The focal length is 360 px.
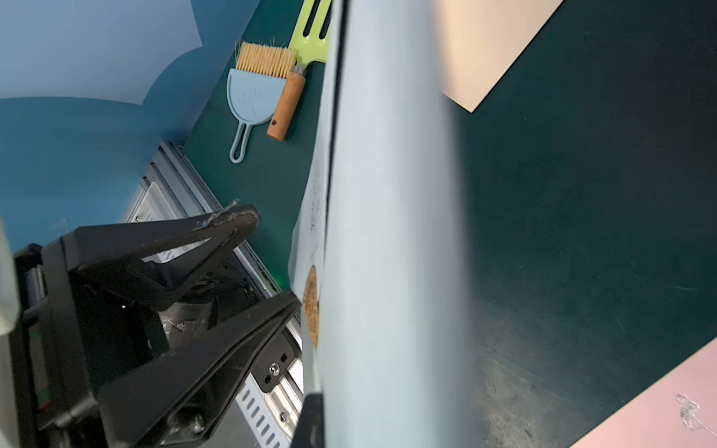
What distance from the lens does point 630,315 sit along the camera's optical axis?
295mm

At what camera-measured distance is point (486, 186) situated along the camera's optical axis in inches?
13.62

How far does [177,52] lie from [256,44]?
0.415 ft

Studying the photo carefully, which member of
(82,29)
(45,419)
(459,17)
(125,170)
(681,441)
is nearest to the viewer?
(45,419)

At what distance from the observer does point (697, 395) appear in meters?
0.276

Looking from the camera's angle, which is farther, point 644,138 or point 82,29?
point 82,29

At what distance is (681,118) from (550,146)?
81 millimetres

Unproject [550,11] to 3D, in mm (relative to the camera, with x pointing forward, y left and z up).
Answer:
(335, -165, 174)

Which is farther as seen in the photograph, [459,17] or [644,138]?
[459,17]

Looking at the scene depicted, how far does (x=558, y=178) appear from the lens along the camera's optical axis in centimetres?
32.2

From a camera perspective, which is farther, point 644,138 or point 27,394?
point 644,138

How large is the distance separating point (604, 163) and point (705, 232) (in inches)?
2.89

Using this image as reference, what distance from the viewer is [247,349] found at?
147 millimetres

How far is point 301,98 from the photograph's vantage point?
455mm

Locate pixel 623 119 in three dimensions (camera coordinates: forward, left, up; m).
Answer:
(0.306, -0.202, 0.076)

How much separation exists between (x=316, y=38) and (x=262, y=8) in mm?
129

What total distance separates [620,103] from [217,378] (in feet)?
1.119

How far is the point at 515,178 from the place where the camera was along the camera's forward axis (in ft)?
1.104

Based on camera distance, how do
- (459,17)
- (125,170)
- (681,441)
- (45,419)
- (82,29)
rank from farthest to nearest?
(125,170) > (82,29) > (459,17) > (681,441) > (45,419)

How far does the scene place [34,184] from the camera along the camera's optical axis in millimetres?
490

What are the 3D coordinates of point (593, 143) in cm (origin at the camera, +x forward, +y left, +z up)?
(31.3, -18.4, 6.0)

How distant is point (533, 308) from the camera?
322mm

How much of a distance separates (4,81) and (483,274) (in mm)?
593
